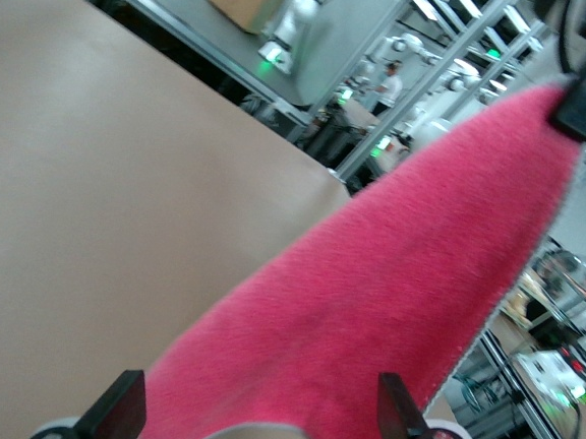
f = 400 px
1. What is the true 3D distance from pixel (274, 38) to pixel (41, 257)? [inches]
83.8in
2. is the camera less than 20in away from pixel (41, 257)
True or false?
true
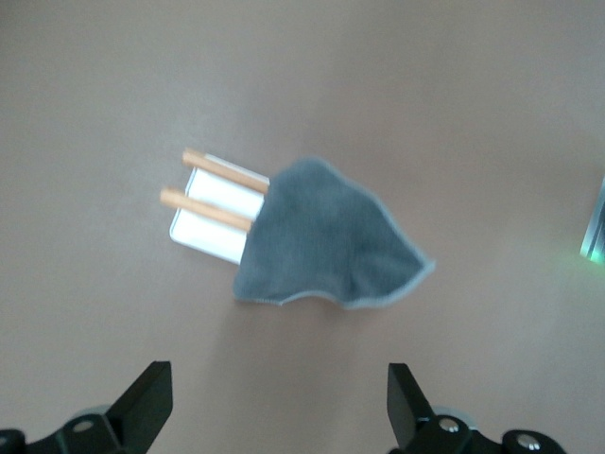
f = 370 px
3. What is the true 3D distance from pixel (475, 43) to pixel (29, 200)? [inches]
23.3in
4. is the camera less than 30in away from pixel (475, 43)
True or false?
true
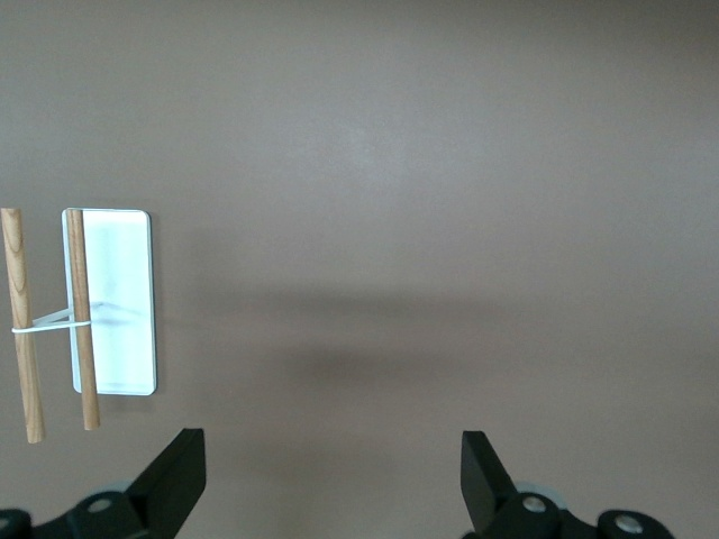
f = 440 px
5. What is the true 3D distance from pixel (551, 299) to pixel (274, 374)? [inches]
14.1in
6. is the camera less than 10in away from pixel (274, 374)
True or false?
false
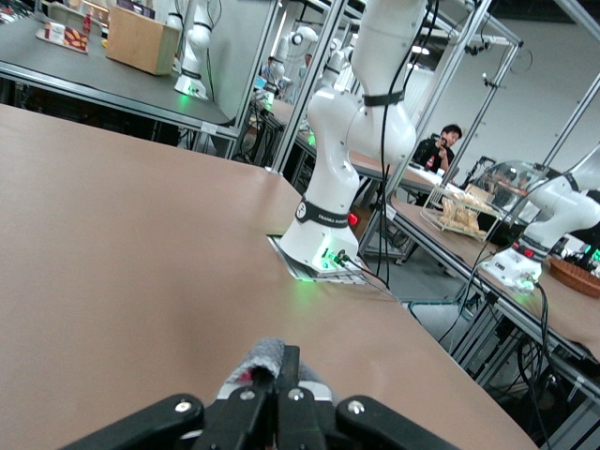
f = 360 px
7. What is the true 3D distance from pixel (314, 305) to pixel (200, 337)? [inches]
10.3in
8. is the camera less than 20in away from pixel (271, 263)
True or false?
false
